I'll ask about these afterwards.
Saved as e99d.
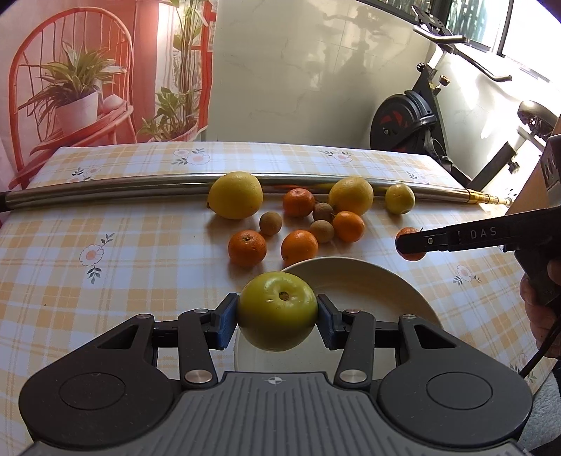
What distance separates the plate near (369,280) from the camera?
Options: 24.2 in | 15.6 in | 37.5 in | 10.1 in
10.1 in
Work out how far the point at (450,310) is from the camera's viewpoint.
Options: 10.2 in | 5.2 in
10.2 in
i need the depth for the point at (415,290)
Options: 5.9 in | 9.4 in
9.4 in
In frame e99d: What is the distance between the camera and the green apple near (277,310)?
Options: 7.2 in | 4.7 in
4.7 in
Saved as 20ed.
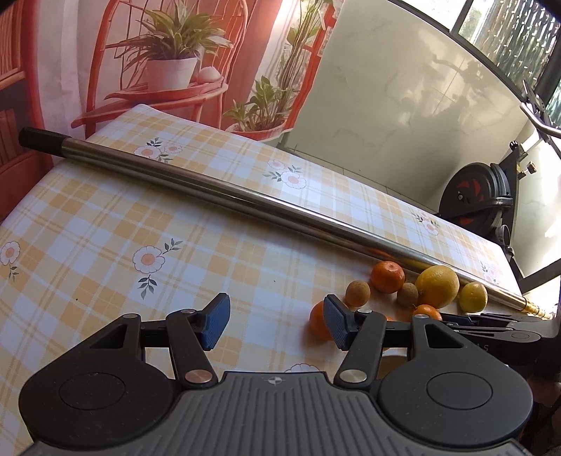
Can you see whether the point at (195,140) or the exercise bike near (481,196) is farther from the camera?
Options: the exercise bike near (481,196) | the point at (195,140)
the exercise bike near (481,196)
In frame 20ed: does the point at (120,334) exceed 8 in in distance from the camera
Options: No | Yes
No
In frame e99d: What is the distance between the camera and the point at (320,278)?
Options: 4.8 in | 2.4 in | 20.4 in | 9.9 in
9.9 in
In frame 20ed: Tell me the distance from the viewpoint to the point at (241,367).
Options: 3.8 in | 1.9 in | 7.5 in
7.5 in
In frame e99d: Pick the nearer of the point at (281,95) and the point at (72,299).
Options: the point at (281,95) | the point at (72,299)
the point at (72,299)
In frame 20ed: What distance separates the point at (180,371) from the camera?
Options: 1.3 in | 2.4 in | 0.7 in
2.4 in
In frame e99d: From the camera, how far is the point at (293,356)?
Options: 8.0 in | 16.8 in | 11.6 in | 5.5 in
8.0 in
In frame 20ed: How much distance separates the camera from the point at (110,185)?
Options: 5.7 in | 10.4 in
10.4 in
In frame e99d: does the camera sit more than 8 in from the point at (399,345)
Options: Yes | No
No
